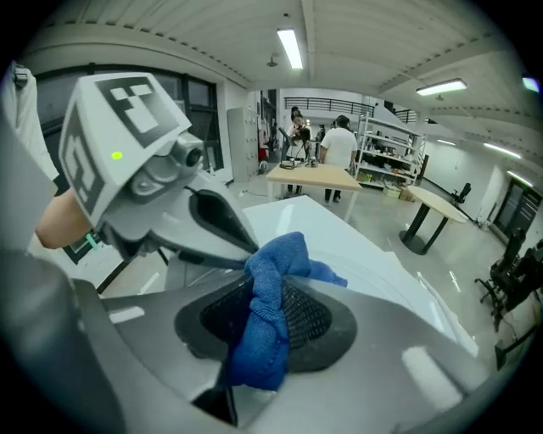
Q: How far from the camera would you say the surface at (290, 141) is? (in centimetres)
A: 140.5 centimetres.
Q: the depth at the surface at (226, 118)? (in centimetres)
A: 246.4 centimetres.
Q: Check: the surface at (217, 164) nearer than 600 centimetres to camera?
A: Yes.
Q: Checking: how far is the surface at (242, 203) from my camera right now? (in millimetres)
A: 2349 millimetres.
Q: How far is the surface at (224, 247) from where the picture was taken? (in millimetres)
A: 103 millimetres.
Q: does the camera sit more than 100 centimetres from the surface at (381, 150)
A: Yes.
